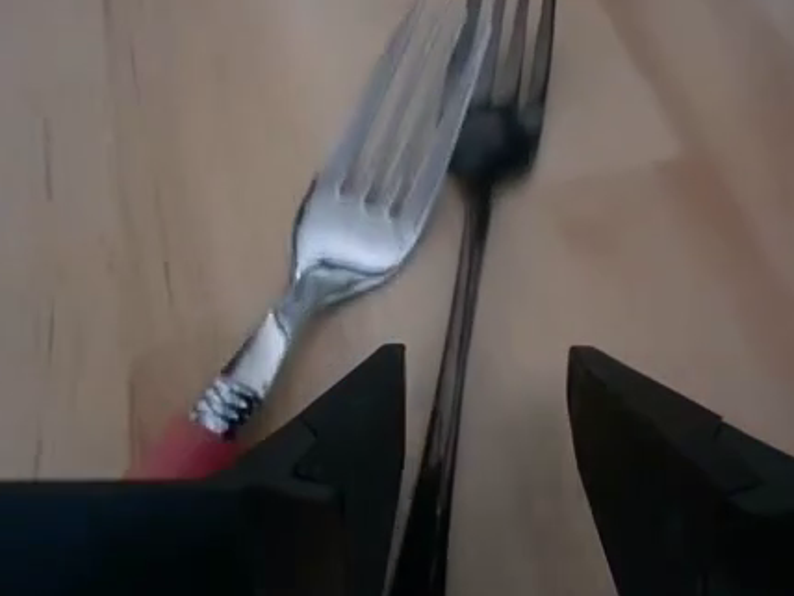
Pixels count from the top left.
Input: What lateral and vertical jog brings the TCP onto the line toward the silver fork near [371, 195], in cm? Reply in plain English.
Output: The sideways and vertical offset from the gripper's axis to the silver fork near [371, 195] is 2.7 centimeters left and 2.6 centimeters up.
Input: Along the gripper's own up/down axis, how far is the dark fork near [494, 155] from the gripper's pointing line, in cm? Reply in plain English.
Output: In the wrist camera image, the vertical offset of the dark fork near [494, 155] from the gripper's pointing line is 3.4 centimeters up.
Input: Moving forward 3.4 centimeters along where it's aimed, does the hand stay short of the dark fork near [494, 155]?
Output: yes
